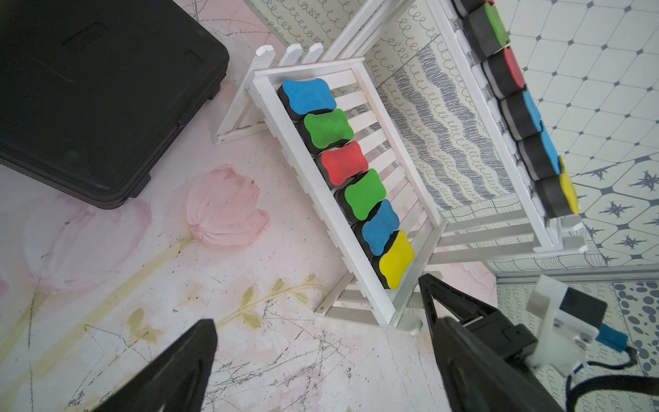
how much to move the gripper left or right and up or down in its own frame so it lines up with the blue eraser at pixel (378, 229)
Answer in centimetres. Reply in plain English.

To center the blue eraser at pixel (378, 229) on the tool axis, the gripper moves 6.1 cm right and 5.7 cm down.

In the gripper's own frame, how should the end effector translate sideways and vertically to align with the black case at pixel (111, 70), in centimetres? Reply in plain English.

To line the gripper up with the black case at pixel (111, 70) in its own frame, it should move 20.6 cm left and 9.2 cm up.

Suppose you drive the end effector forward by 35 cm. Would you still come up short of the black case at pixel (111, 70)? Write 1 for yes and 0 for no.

0

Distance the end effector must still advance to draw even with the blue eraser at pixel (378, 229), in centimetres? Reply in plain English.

The blue eraser at pixel (378, 229): 15.8 cm.

